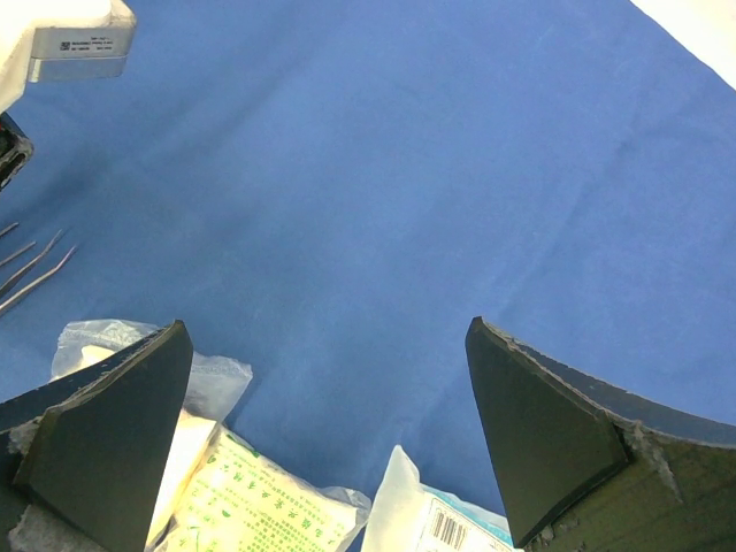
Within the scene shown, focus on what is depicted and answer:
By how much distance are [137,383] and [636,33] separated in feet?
1.615

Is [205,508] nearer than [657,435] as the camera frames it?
No

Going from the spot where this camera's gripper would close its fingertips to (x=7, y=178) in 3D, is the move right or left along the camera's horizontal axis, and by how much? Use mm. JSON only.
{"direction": "left", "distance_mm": 125}

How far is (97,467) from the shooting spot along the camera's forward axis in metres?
0.087

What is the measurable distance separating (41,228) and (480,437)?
280 millimetres

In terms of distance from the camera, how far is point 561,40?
1.349ft

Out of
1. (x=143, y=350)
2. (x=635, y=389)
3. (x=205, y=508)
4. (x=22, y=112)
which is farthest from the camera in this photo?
(x=635, y=389)

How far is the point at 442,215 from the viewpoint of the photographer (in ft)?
1.106

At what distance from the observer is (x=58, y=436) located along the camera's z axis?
0.074m

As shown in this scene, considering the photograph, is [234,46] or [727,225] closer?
[234,46]

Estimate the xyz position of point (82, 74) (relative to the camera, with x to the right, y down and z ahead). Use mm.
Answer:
(-103, -73, 172)

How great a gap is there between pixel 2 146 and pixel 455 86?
294mm

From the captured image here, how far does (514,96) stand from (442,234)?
133mm

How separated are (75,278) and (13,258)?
34mm

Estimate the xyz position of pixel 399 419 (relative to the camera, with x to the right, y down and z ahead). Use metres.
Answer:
(0.018, 0.084, 0.293)

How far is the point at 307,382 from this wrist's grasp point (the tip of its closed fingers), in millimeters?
142

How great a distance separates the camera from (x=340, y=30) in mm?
351

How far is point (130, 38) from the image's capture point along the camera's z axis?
0.178 meters

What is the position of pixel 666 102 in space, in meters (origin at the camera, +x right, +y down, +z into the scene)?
(0.246, -0.143, 0.428)

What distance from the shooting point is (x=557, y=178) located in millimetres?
373

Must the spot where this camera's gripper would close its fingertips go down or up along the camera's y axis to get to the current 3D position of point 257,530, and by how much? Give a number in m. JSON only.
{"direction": "down", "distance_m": 0.101}

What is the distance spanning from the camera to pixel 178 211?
11.22 inches

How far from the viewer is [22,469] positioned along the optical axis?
0.066 meters

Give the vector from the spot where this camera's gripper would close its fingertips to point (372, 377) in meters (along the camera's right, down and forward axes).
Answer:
(0.014, 0.043, 0.146)

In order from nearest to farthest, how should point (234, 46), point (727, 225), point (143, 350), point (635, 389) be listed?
point (143, 350)
point (234, 46)
point (635, 389)
point (727, 225)

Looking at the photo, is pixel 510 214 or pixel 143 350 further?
pixel 510 214

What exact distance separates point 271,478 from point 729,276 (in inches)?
14.71
